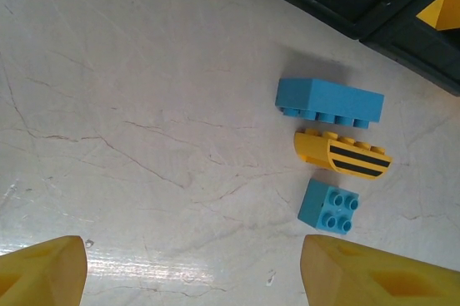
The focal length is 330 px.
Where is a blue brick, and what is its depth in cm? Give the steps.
Location: (329, 207)
Endpoints: (304, 200), (352, 216)
Span in pixels = sqrt((352 - 304)**2 + (216 - 200)**2) = 51 px
Physical span ~ 3.6 cm
Distance from the camera = focal length * physical span / span in pixels = 330 * 3.6 / 51 = 23.3 cm
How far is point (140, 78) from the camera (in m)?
0.18
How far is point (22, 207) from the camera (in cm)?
16.8
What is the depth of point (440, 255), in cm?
32.0
